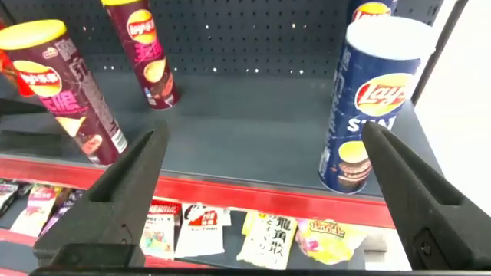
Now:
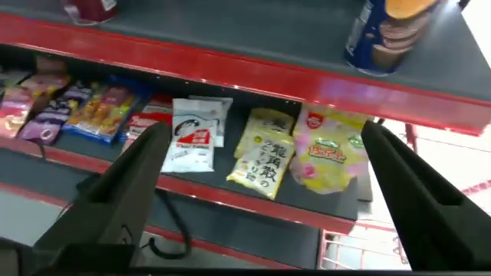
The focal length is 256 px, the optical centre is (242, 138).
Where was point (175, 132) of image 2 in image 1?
[185, 215]
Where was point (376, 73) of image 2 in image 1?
[345, 192]
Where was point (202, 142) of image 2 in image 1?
[211, 223]
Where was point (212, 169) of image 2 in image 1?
[222, 250]
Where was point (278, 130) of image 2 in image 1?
hidden
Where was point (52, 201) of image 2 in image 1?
out of view
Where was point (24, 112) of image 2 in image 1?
[48, 209]
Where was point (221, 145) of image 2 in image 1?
[229, 223]
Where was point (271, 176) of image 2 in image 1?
[279, 251]
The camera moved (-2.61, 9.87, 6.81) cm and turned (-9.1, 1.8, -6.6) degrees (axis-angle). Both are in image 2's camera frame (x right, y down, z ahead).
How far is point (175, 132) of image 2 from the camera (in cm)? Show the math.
Same point in image 1: (185, 215)
Lens distortion: small
With the camera's turn undone = (185, 215) rotated by (9.1, -1.8, 6.6) degrees = (172, 166)
Disparity in y = 166 − 132 = 34 px
Pixels from centre = 166 − 138 = 28 px
Depth = (focal length × move down − pixels from centre × move ahead) / disparity = (256 × 9.87 − 28 × 6.81) / 34 = (2526.72 − 190.68) / 34 = 2336.04 / 34 = 68.7 cm
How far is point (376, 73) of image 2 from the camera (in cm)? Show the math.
Same point in image 1: (345, 192)
Lens distortion: small
With the camera's turn undone = (345, 192) rotated by (9.1, -1.8, 6.6) degrees = (329, 161)
Disparity in y = 161 − 73 = 88 px
Pixels from centre = 161 − 138 = 23 px
Depth = (focal length × move down − pixels from centre × move ahead) / disparity = (256 × 9.87 − 23 × 6.81) / 88 = (2526.72 − 156.63) / 88 = 2370.09 / 88 = 26.9 cm
